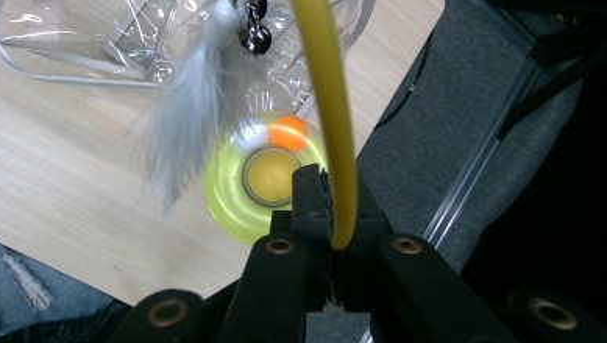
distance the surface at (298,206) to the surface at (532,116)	1.57 meters
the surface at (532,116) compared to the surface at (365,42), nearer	the surface at (365,42)
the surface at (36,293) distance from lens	0.41 meters
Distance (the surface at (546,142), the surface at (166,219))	1.51 meters
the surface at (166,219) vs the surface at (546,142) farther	the surface at (546,142)
